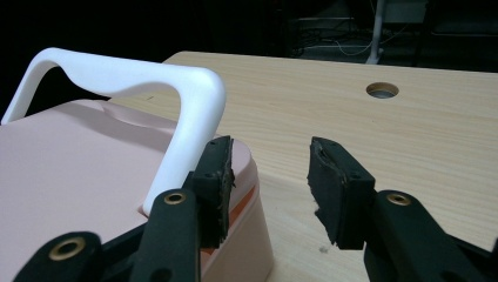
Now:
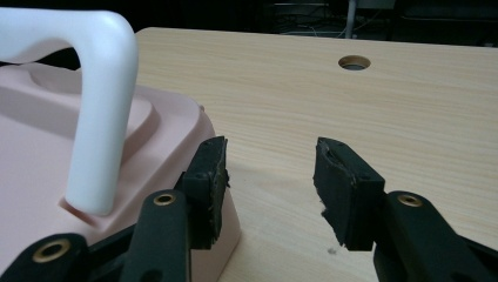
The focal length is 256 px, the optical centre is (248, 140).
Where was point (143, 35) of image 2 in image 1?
[177, 59]
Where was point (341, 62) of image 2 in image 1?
[368, 89]
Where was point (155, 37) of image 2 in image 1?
[189, 61]
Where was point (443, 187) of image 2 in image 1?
[476, 225]
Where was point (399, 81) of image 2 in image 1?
[429, 110]
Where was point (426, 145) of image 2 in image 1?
[458, 179]
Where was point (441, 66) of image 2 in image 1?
[473, 95]
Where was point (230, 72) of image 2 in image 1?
[260, 98]
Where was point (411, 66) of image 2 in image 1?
[441, 94]
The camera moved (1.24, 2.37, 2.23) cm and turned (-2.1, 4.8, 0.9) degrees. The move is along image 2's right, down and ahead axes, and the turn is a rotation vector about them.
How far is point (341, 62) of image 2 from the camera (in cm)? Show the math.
In image 1: (368, 89)
Lens distortion: small
With the camera's turn undone = (368, 89) rotated by (2.1, -4.8, -0.9) degrees = (343, 79)
Disparity in y = 79 - 62 = 17 px
Pixels from centre = 79 - 140 = -61 px
Depth = (focal length * move down - pixels from centre * move ahead) / disparity = (256 * 2.37 - (-61) * 2.23) / 17 = (606.72 - (-136.03)) / 17 = 742.75 / 17 = 43.7 cm
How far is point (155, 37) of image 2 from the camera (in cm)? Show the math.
In image 1: (189, 61)
Lens distortion: small
With the camera's turn undone = (189, 61) rotated by (2.1, -4.8, -0.9) degrees = (164, 50)
Disparity in y = 50 - 37 = 13 px
Pixels from centre = 50 - 140 = -90 px
Depth = (focal length * move down - pixels from centre * move ahead) / disparity = (256 * 2.37 - (-90) * 2.23) / 13 = (606.72 - (-200.7)) / 13 = 807.42 / 13 = 62.1 cm
